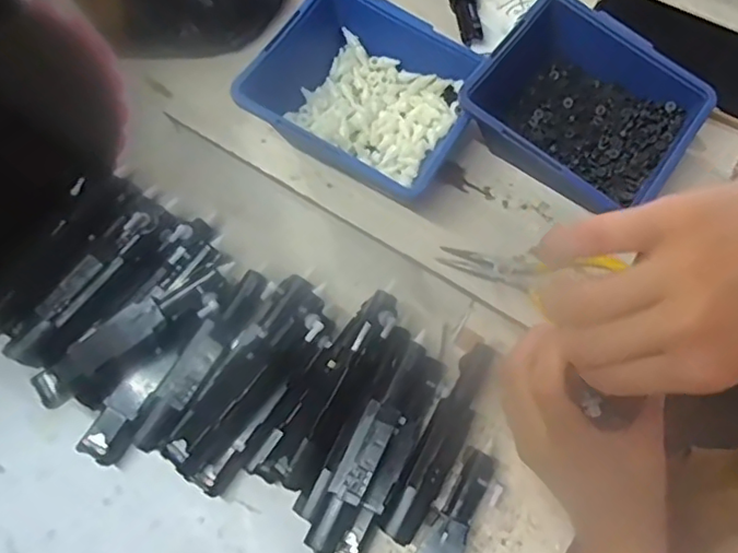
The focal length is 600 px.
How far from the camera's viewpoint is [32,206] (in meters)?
0.415

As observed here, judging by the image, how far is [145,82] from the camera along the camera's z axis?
47.6 cm

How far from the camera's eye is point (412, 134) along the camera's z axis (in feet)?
1.399

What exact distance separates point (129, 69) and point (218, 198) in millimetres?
120

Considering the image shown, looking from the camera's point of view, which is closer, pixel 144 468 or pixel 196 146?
pixel 144 468

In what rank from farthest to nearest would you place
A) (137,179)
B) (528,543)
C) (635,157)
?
1. (137,179)
2. (635,157)
3. (528,543)

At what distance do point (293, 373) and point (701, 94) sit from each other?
32.3 cm

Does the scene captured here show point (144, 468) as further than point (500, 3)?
No

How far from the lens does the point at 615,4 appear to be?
1.476ft

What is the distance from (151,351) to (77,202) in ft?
0.393

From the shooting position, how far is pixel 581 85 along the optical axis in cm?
41.9

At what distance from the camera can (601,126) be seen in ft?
1.337

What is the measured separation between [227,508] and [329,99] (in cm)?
27.7

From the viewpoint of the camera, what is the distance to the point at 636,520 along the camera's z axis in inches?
12.63

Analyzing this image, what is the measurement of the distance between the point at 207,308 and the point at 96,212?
116 mm

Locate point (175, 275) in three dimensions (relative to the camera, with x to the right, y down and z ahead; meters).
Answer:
(-0.121, -0.002, 0.416)

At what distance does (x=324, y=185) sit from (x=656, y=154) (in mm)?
232

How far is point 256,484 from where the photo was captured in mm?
384

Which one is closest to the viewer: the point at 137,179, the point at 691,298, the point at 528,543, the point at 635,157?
the point at 691,298

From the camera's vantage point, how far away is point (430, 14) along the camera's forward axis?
479 mm

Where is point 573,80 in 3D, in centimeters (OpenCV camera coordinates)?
(15.1, -14.5, 42.1)

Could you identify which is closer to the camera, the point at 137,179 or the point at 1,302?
the point at 1,302

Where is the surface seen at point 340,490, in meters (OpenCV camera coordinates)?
(-0.013, 0.114, 0.336)
